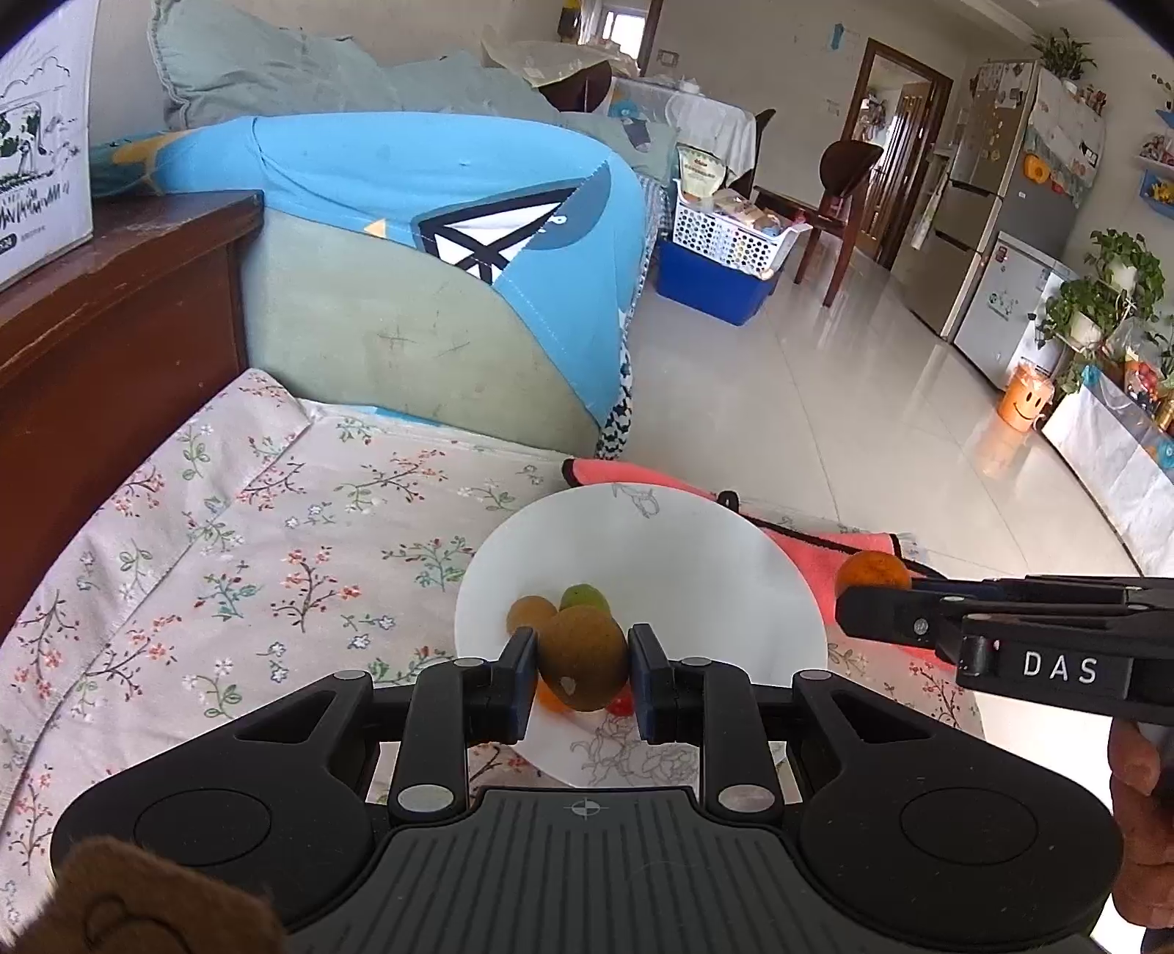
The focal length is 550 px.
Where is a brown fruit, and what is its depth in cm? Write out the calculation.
Position in the image: (580, 643)
Edges: (582, 605), (582, 710)
Span in pixels = 710 - 605 = 105 px
Physical span: about 2.8 cm
Depth = focal length * physical span / span in pixels = 550 * 2.8 / 105 = 14.7 cm
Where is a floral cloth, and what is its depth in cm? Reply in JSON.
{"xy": [291, 541], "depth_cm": 30.7}
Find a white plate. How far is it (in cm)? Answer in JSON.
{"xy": [670, 558], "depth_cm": 34.0}
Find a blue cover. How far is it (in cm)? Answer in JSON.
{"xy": [532, 207], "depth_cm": 32.4}
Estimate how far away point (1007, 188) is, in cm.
186.7
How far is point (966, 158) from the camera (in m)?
2.171
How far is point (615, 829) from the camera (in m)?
0.055
